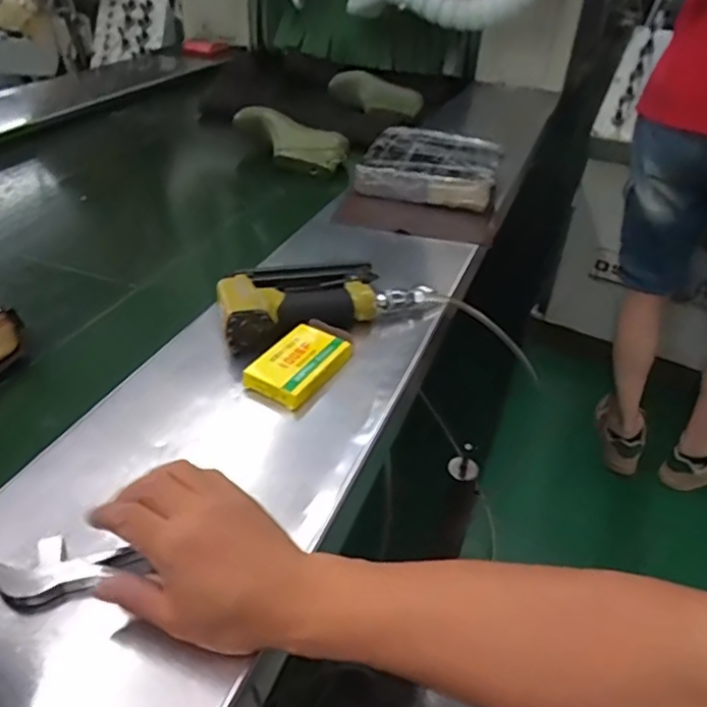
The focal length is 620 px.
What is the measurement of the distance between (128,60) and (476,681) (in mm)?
2242

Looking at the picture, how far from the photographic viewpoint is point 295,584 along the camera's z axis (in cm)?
38.0

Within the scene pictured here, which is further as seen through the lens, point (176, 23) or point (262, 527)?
point (176, 23)

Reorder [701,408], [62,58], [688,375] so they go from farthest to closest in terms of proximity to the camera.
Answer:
1. [62,58]
2. [688,375]
3. [701,408]

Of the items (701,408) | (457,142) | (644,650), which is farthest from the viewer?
(701,408)

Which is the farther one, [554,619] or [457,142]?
[457,142]

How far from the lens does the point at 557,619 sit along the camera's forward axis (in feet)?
1.08

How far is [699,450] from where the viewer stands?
1440 mm

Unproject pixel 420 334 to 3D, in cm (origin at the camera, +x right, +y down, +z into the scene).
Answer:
(7.7, -2.2, 71.7)

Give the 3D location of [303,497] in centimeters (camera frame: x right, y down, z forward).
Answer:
(-4.0, 11.4, 49.4)

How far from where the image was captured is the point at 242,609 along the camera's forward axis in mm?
377

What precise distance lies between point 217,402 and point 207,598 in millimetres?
236

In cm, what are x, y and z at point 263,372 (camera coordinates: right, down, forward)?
(-8.6, 1.8, 58.9)

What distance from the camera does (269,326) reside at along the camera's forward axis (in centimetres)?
64.3

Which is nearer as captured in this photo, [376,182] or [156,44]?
[376,182]

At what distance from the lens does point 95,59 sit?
2.05 meters

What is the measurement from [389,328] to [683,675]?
18.96 inches

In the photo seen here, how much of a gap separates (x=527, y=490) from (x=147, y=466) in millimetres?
1226

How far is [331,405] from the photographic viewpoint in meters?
0.60

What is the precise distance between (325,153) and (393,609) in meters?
0.98

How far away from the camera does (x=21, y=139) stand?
1.96 m

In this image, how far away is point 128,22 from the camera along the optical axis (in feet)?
6.96

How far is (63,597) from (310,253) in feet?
2.09
